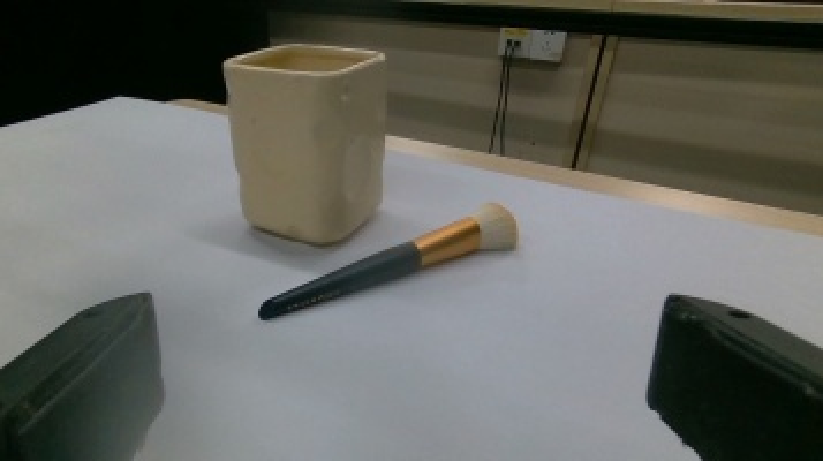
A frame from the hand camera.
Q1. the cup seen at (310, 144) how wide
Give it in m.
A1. Close to 0.095 m.

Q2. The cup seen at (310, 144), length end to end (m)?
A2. Best guess, 0.136 m.

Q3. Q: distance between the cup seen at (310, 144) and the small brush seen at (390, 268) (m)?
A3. Around 0.084 m.

